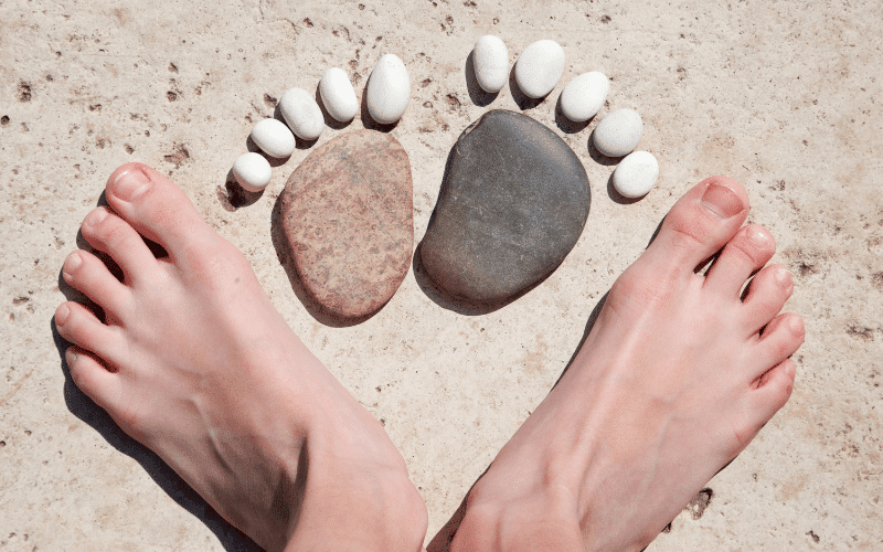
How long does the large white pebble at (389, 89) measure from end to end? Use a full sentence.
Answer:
The longest side of the large white pebble at (389, 89) is approximately 35 mm.
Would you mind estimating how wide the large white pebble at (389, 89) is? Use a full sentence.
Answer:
A grasp on the large white pebble at (389, 89) requires a jaw opening of about 21 mm.
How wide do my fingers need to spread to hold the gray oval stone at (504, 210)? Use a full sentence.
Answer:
The estimated width of the gray oval stone at (504, 210) is 71 mm.
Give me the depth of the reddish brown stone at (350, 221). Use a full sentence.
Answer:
Along the camera's viewing axis, the reddish brown stone at (350, 221) is 357 mm out.
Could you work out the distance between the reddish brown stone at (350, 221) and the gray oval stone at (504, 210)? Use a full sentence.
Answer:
The distance of the reddish brown stone at (350, 221) from the gray oval stone at (504, 210) is about 76 mm.
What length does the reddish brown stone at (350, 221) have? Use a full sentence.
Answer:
Lengthwise, the reddish brown stone at (350, 221) comes in at around 92 mm.
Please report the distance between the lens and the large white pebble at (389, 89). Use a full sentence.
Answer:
From the lens, the large white pebble at (389, 89) is about 360 mm away.
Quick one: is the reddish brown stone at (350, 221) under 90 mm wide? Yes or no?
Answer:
yes
